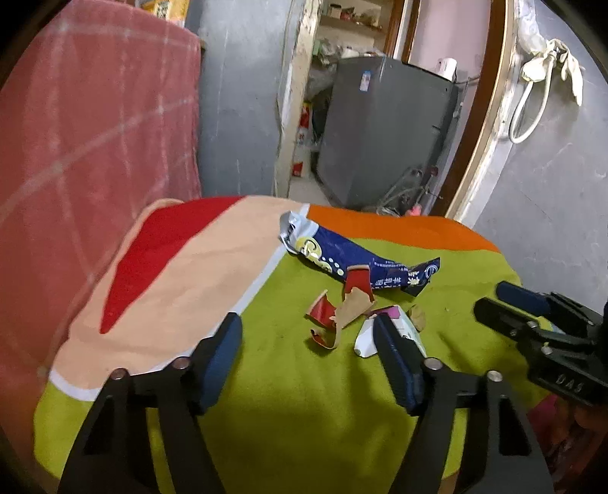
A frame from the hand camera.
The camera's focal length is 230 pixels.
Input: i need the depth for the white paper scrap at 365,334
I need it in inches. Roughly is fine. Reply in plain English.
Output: The white paper scrap at 365,334 is at a depth of 6 inches.
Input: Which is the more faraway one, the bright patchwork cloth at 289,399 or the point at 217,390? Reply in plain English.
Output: Of the bright patchwork cloth at 289,399 and the point at 217,390, the camera is farther from the bright patchwork cloth at 289,399.
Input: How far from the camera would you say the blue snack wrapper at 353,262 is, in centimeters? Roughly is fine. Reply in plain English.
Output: The range from the camera to the blue snack wrapper at 353,262 is 19 centimeters.
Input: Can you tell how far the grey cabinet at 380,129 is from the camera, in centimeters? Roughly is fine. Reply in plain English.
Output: Along the camera's viewing axis, the grey cabinet at 380,129 is 88 centimeters out.
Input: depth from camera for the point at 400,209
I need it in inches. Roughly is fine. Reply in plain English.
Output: From where the picture was taken, the point at 400,209 is about 43 inches away.
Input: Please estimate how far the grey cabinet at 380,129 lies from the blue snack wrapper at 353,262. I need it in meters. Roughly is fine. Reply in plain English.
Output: Between the grey cabinet at 380,129 and the blue snack wrapper at 353,262, the distance is 0.94 meters.
